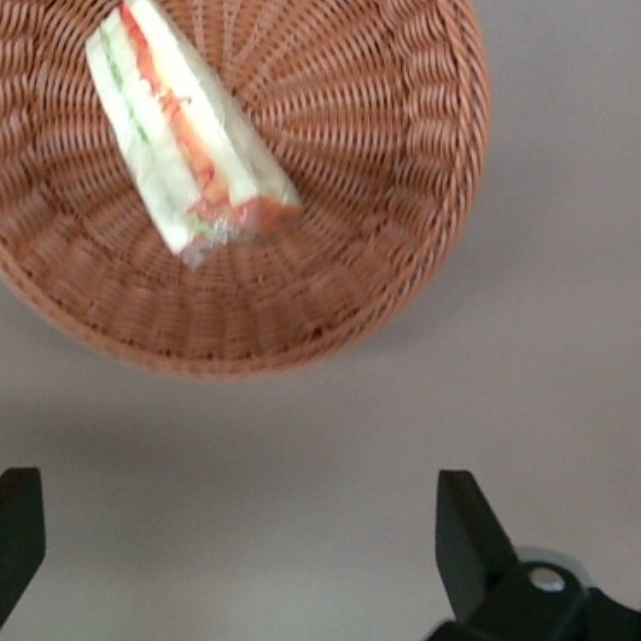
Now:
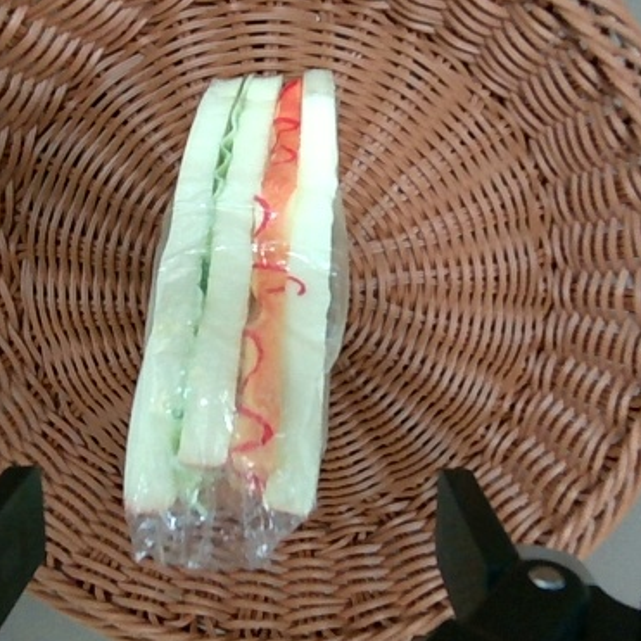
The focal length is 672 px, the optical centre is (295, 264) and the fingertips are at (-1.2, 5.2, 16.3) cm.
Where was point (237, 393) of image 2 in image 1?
[191, 169]
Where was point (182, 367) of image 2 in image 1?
[158, 178]
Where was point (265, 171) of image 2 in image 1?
[136, 60]
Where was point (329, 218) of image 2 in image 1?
[179, 55]
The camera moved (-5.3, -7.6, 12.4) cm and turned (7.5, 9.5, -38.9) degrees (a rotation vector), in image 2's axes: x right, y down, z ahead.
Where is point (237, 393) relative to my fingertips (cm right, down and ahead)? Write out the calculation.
Same point in image 1: (191, 169)
Lens distortion: small
With the camera's turn undone = (191, 169) rotated by (-7.5, -9.5, 38.9) degrees = (141, 168)
Parallax in y = 168 - 393 = -225 px
Pixels from centre = 168 - 264 = -96 px
Depth = (focal length * move down - pixels from centre * move ahead) / parallax = (672 * (-7.6) - (-96) * 12.4) / (-225) = (-5107.2 - (-1190.4)) / (-225) = -3916.8 / (-225) = 17.4 cm
Right of the camera = (x - centre x) * depth / focal length = (237 - 295) * 17.4 / 672 = -1.5 cm
Down from the camera = (y - centre y) * depth / focal length = (393 - 264) * 17.4 / 672 = 3.3 cm
Offset = (right, down, depth) - fingertips = (-1.5, 3.3, 17.4) - (-1.2, 5.2, 16.3) = (-0.3, -1.9, 1.1) cm
Would closing now pinch that exact spot? maybe
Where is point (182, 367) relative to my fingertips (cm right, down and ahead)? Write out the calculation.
Same point in image 1: (158, 178)
Lens distortion: small
With the camera's turn undone = (158, 178) rotated by (-7.5, -9.5, 38.9) degrees = (108, 153)
Parallax in y = 153 - 367 = -214 px
Pixels from centre = 153 - 264 = -111 px
Depth = (focal length * move down - pixels from centre * move ahead) / parallax = (672 * (-7.6) - (-111) * 12.4) / (-214) = (-5107.2 - (-1376.4)) / (-214) = -3730.8 / (-214) = 17.4 cm
Right of the camera = (x - centre x) * depth / focal length = (182 - 295) * 17.4 / 672 = -2.9 cm
Down from the camera = (y - centre y) * depth / focal length = (367 - 264) * 17.4 / 672 = 2.7 cm
Offset = (right, down, depth) - fingertips = (-2.9, 2.7, 17.4) - (-1.2, 5.2, 16.3) = (-1.7, -2.5, 1.1) cm
Would closing now pinch that exact spot? no
